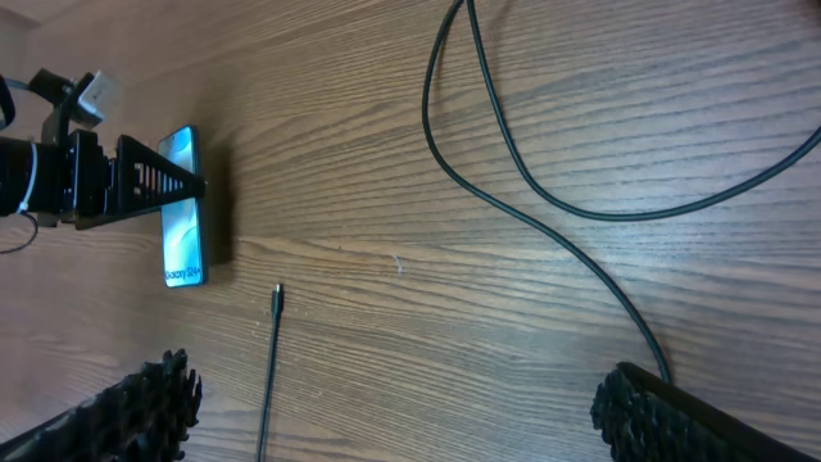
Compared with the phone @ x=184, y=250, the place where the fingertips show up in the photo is lower.
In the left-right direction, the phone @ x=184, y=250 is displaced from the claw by 21.9 centimeters to the left.
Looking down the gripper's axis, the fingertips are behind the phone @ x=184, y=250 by 28.5 centimeters.
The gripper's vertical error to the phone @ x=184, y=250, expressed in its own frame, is 11.6 centimeters down.
